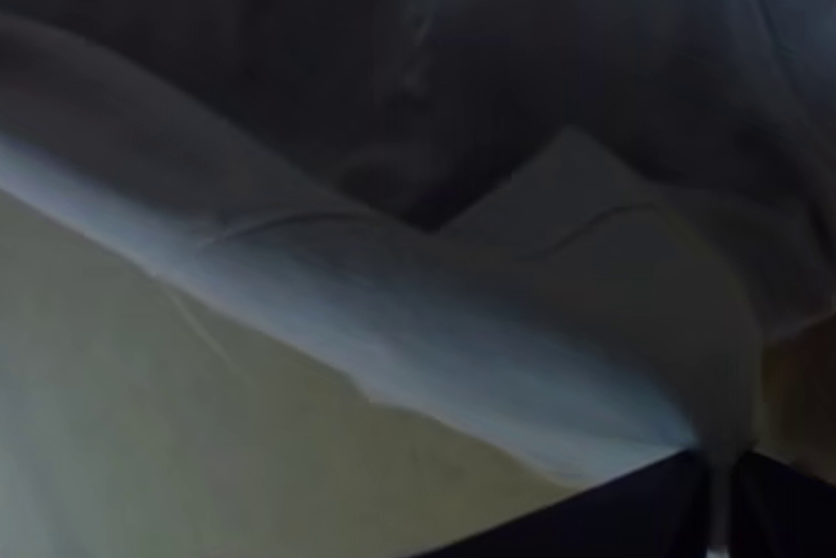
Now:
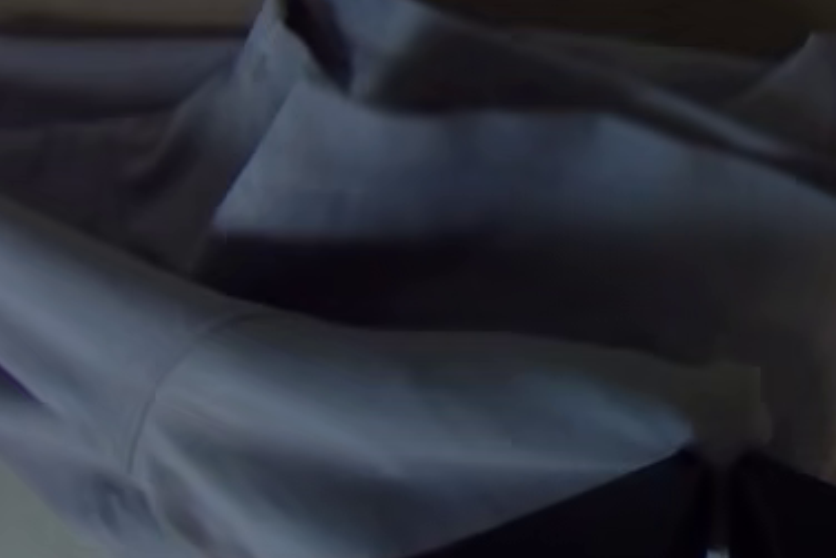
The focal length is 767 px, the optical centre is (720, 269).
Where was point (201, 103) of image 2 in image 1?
out of view
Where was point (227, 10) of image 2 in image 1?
out of view
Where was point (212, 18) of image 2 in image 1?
out of view
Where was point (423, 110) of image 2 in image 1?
out of view
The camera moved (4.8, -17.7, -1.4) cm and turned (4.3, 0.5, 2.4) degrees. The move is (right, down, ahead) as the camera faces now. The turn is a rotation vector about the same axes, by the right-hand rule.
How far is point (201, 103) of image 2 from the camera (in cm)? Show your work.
Match in image 1: out of view, so can't triangulate
Estimated depth ≈ 14.5 cm
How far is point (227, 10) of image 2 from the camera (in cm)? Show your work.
Match in image 1: out of view, so can't triangulate
Estimated depth ≈ 15.8 cm
